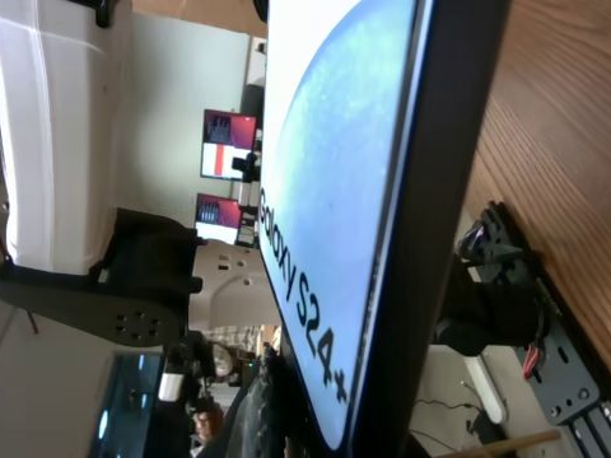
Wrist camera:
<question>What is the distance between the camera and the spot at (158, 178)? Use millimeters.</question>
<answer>3844</answer>
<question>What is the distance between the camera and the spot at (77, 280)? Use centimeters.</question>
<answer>28.7</answer>
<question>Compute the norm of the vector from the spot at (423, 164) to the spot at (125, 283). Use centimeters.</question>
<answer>30.0</answer>
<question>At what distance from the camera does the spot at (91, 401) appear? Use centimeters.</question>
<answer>407.1</answer>
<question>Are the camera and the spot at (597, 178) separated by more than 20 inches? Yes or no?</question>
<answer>no</answer>
